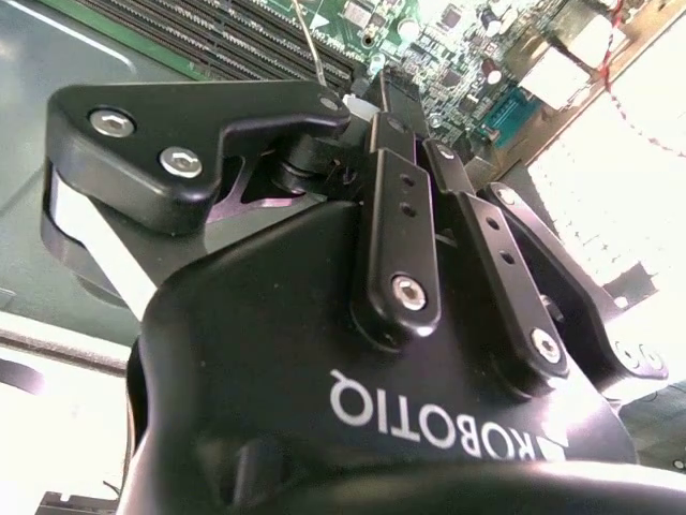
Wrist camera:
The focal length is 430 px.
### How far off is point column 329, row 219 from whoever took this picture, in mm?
79mm

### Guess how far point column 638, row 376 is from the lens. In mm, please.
81mm

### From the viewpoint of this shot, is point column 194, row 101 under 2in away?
nope

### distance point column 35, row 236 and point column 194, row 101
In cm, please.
28.0cm

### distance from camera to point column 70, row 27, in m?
0.186m

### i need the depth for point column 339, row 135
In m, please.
0.108m

